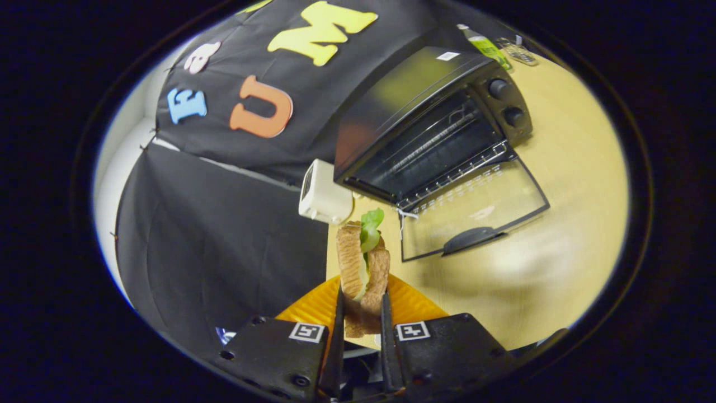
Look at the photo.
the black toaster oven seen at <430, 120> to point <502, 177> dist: 0.169 metres
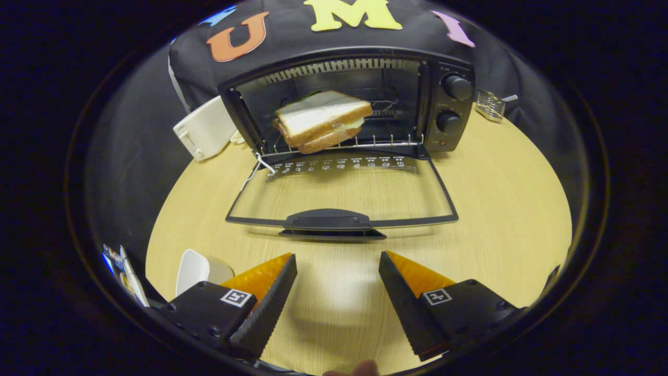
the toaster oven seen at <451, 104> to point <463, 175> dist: 0.125 metres
